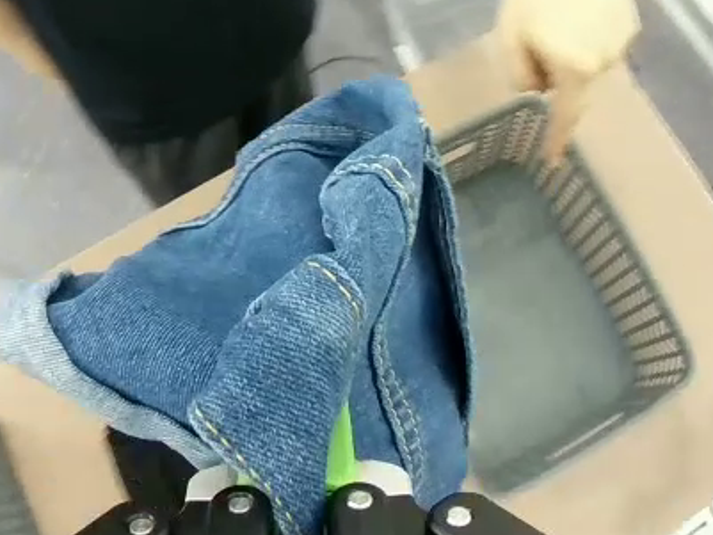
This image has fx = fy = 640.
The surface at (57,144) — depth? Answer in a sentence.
The camera is 67.5 inches from the surface at (57,144).
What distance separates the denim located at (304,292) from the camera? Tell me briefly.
4.6 inches or so.
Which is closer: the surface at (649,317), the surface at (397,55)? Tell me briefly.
Should be the surface at (649,317).
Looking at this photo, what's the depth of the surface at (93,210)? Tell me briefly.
65.3 inches or so.
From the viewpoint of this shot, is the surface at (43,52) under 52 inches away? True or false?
true
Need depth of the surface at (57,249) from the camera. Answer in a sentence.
I'd say 64.3 inches.
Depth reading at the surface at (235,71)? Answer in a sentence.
Its depth is about 28.4 inches.
